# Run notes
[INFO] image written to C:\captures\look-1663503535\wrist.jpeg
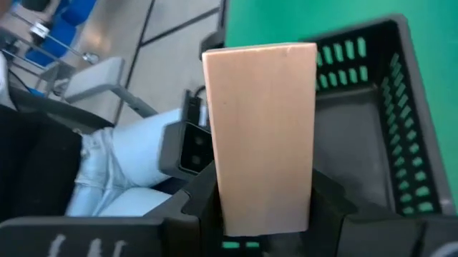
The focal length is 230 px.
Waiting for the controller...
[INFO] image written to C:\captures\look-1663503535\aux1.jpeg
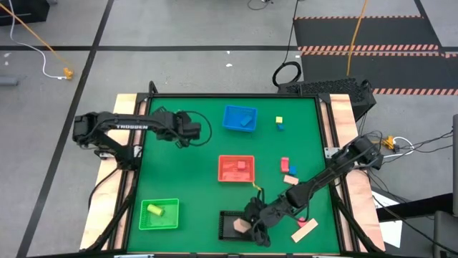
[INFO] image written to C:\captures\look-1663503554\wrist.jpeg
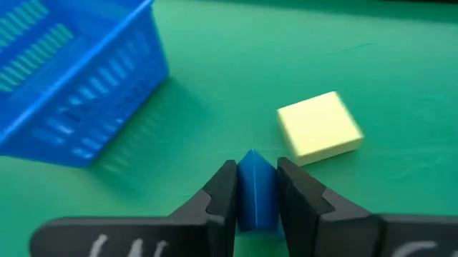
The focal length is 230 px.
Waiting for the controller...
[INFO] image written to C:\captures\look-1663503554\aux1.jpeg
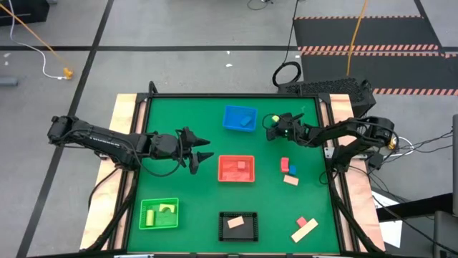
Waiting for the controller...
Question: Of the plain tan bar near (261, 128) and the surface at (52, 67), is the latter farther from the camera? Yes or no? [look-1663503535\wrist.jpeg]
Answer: Yes.

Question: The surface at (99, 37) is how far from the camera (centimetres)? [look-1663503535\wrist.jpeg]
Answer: 299.5 cm.

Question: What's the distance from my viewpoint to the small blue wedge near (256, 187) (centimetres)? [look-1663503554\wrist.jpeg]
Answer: 8.3 cm.

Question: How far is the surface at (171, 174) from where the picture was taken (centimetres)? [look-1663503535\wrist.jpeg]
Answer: 20.8 cm.

